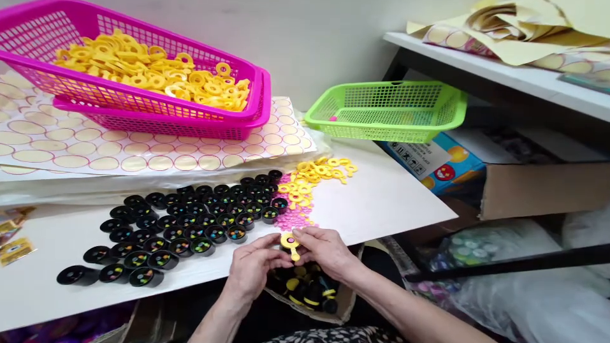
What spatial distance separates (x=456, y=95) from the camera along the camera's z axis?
0.518 m

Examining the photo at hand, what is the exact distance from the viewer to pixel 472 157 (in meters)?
0.511

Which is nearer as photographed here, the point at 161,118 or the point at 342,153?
the point at 161,118

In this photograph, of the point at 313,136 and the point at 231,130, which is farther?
the point at 313,136

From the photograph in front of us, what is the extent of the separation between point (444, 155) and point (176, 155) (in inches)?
25.05

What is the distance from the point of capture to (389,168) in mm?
565

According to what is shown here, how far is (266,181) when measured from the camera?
0.425m

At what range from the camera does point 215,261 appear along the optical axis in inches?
12.33

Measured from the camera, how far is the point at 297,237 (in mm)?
312

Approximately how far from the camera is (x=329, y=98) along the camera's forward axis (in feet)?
2.197

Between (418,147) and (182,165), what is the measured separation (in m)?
0.627

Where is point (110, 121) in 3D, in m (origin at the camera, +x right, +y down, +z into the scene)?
(-0.346, -0.118, 0.333)

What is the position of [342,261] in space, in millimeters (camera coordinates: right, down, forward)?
(50, 160, 268)

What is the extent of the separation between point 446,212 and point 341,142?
333 millimetres

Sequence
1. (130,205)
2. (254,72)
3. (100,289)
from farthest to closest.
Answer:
1. (254,72)
2. (130,205)
3. (100,289)

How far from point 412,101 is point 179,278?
0.790m

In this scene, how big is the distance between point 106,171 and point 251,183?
24.9 cm

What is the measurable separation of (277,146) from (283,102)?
20.8 cm

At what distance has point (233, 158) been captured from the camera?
38.7 centimetres

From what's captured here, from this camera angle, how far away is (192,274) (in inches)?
11.58

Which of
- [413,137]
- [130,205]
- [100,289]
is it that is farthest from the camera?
[413,137]

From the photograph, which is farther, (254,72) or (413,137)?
(413,137)

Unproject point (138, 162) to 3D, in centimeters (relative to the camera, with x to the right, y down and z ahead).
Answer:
(-30.2, -2.1, 33.9)
